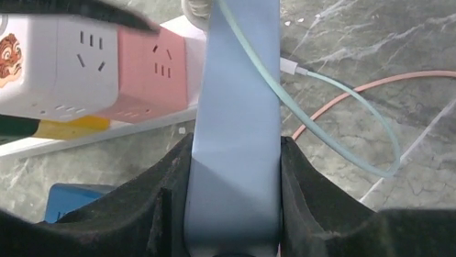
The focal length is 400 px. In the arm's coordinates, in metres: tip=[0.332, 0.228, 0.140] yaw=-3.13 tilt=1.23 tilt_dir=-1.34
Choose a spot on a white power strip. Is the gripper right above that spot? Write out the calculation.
White power strip: at (175, 27)
Where the gripper would land: (239, 143)
Gap right in the image ≈ -0.123 m
Gap up in the image ≈ 0.118 m
Image right, in the arm's axes = (cos(yaw), sin(yaw)) = (cos(-3.13), sin(-3.13)) = (-1.000, -0.012)
Image up, in the arm's axes = (-sin(yaw), cos(yaw)) = (0.012, -1.000)
Move = gap right × image right + gap up × image up = -0.123 × (-1.000, -0.012) + 0.118 × (0.012, -1.000) = (0.124, -0.117) m
Goal = tip + move = (0.332, 0.228) + (0.124, -0.117) = (0.456, 0.111) m
Distance to move = √(0.124² + (-0.117)²) = 0.170 m
Lined up (within 0.02 m)? 0.170 ≥ 0.02, so no
